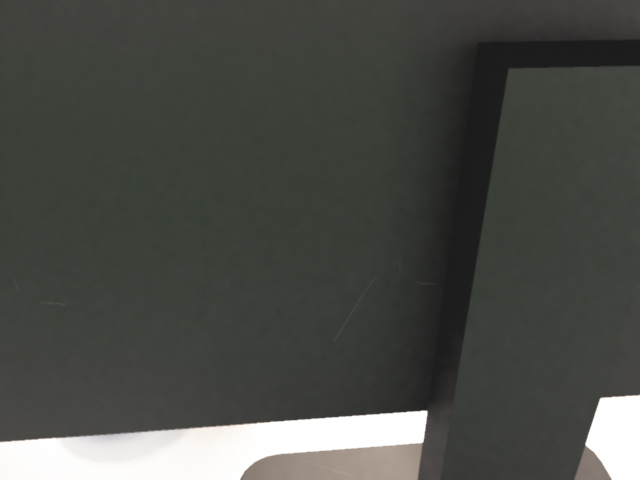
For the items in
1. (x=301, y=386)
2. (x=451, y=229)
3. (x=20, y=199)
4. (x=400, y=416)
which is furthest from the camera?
(x=400, y=416)

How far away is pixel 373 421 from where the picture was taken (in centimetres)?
43.8

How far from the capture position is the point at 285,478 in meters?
0.387

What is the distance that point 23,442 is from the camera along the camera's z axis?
0.419m

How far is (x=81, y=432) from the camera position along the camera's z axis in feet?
0.841

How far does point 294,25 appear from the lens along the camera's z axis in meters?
0.185

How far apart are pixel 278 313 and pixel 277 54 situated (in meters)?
0.092

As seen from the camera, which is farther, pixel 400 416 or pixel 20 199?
pixel 400 416

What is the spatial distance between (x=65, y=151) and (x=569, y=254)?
0.508 ft

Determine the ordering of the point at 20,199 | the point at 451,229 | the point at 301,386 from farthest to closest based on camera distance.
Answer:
the point at 301,386 > the point at 451,229 > the point at 20,199

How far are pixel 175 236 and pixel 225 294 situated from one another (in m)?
0.028

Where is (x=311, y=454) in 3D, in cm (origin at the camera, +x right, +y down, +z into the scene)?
(-0.5, 13.0, 40.2)

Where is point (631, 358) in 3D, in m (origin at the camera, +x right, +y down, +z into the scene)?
(0.126, 0.048, 0.268)

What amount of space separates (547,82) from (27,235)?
6.32 inches

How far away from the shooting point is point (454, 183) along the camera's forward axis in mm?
217

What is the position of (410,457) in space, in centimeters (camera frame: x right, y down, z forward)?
(5.5, 13.1, 40.1)

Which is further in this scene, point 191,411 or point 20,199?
point 191,411

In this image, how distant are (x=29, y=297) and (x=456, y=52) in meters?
0.158

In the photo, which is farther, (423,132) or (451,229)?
(451,229)

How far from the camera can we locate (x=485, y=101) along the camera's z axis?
188 mm

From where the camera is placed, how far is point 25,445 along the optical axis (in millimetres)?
417

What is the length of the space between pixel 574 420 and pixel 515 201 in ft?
0.330

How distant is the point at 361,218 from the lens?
22.0 cm
